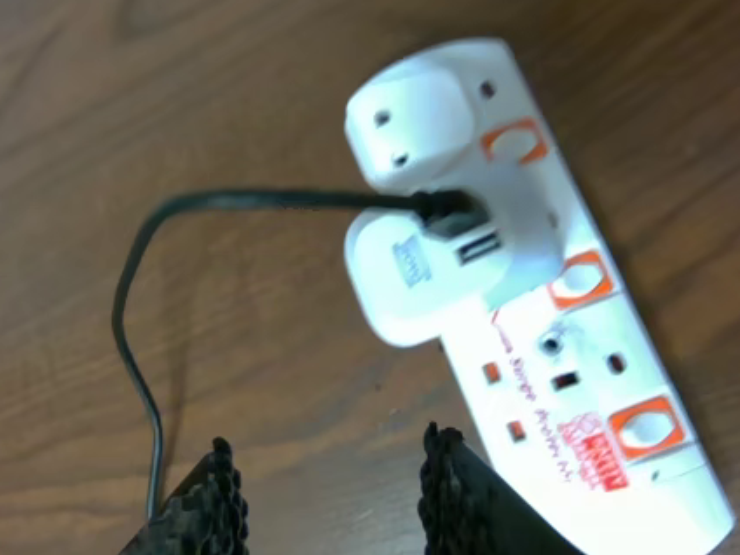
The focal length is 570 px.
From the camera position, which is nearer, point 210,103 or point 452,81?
point 452,81

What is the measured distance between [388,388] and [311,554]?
0.285 ft

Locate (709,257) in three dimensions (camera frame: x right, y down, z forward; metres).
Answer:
(0.122, -0.007, 0.216)

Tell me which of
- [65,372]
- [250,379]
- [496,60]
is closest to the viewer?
[496,60]

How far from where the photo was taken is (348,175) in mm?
262

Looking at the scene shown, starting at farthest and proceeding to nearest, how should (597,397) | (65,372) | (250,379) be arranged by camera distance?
(65,372)
(250,379)
(597,397)

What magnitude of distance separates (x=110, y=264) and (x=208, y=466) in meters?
0.250

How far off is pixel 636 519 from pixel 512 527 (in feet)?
0.513

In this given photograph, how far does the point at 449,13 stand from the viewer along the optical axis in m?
0.251

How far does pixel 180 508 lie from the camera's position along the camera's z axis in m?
0.074

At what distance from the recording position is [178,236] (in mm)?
290

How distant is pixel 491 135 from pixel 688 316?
97 mm

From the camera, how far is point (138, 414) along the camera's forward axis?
292 mm

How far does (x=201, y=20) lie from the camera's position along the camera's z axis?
29.2cm

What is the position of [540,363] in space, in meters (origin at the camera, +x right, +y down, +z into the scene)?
(0.060, 0.031, 0.206)

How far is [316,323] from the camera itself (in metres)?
0.263

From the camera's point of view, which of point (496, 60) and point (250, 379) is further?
point (250, 379)

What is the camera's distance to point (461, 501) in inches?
2.97

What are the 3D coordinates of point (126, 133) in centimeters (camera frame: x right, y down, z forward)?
(-13.6, -8.0, 30.4)

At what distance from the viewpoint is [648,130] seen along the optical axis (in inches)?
8.85

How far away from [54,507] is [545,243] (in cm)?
30.4

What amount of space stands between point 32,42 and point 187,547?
1.207 feet

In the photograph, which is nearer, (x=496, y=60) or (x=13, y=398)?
(x=496, y=60)
